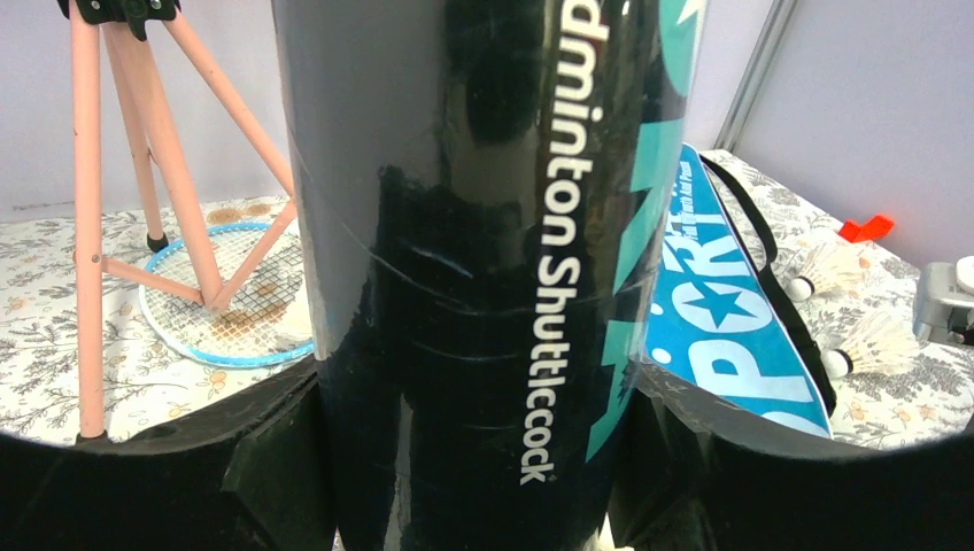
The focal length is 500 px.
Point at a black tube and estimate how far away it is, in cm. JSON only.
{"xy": [474, 106], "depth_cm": 5.6}
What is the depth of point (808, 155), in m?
0.82
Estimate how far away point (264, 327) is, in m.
0.48
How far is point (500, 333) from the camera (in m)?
0.07
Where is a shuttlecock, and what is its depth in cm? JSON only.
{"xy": [881, 347], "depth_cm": 47.8}
